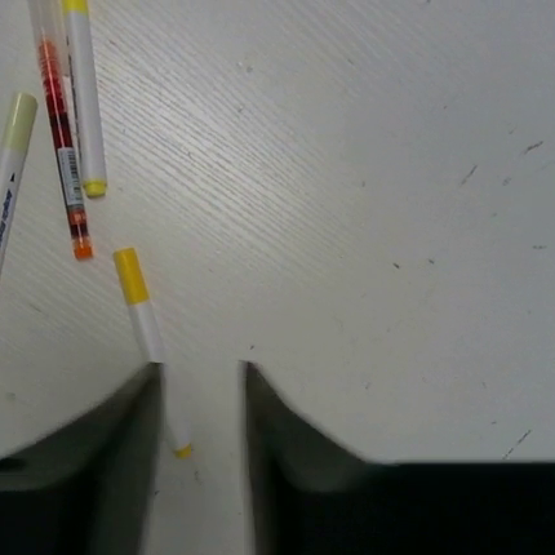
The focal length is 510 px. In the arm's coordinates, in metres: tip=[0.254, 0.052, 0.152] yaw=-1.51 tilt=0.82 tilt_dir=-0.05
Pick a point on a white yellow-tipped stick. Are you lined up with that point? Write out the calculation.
White yellow-tipped stick: at (128, 270)
Where the gripper would land if lowered vertically: (183, 327)
Error right in the image ~ -0.030 m
Error up in the image ~ 0.032 m
Image right, in the arm's axes = (cos(yaw), sin(yaw)) = (cos(-1.51), sin(-1.51)) = (0.061, -0.998)
Image up, in the arm's axes = (-sin(yaw), cos(yaw)) = (0.998, 0.061)
Move = error right * image right + error up * image up = -0.030 * (0.061, -0.998) + 0.032 * (0.998, 0.061) = (0.030, 0.032) m
Target = tip + move = (0.254, 0.052) + (0.030, 0.032) = (0.284, 0.084) m
Length of the move = sqrt(0.030**2 + 0.032**2) = 0.044 m
Lined up (within 0.02 m)? 0.044 >= 0.02, so no
